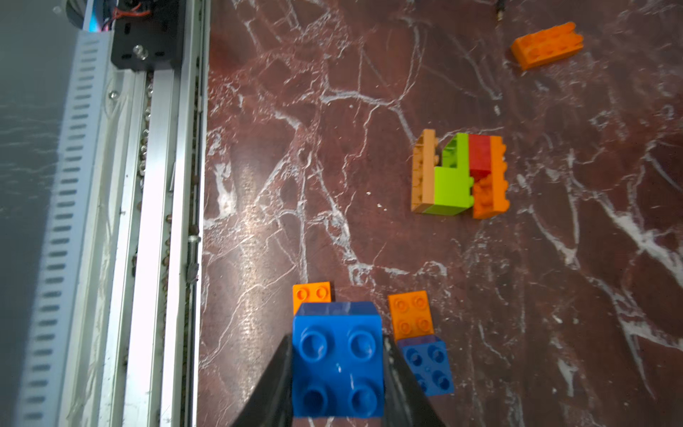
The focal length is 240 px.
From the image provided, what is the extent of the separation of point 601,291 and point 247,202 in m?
0.33

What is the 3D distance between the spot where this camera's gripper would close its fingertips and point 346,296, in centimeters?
12.0

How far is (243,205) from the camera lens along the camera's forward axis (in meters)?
0.23

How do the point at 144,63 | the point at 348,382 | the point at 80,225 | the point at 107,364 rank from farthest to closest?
the point at 144,63 > the point at 80,225 > the point at 107,364 > the point at 348,382

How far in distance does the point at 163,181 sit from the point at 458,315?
30.0 cm

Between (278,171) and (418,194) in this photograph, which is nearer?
(418,194)

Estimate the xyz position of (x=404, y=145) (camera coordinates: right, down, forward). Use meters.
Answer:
(0.070, -0.062, 0.244)

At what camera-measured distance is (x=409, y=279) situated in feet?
0.71

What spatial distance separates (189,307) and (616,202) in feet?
1.36

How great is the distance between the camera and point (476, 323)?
20.7 cm

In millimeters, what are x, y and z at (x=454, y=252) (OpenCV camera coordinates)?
(109, 36, 220)

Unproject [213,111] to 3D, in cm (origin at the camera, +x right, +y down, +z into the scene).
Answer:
(-13.0, -9.8, 25.6)

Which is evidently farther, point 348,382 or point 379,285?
point 379,285

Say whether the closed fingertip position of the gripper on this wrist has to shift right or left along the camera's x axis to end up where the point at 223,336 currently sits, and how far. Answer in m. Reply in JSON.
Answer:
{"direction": "left", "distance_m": 0.097}

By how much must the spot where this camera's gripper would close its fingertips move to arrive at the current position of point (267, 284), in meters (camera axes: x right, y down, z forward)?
(-0.062, 0.012, 0.121)

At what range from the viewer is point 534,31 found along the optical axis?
27.2 centimetres

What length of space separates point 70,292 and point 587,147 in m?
0.51

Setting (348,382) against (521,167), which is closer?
(348,382)

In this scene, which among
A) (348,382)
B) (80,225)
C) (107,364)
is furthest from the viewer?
(80,225)

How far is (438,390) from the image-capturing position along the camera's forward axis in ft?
0.56

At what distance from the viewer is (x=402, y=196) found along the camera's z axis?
23.2 centimetres

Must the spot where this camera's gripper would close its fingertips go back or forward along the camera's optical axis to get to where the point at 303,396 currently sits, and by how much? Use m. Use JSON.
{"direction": "back", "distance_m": 0.017}

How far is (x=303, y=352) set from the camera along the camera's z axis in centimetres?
8.2

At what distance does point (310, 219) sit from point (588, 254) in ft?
0.84

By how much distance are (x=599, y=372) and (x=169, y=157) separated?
42.6cm

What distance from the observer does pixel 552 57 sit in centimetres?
25.5

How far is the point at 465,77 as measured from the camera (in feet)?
0.85
